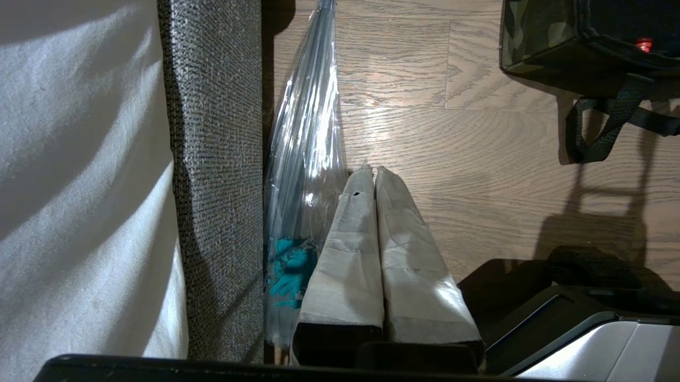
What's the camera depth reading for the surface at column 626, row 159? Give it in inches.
~20.9 inches

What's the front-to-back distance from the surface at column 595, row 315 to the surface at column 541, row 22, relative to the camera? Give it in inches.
~3.7 inches

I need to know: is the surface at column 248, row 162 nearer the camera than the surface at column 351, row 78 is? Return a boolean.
True

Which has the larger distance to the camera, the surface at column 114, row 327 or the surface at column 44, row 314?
The surface at column 114, row 327

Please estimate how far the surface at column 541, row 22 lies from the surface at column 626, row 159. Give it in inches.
~11.3 inches

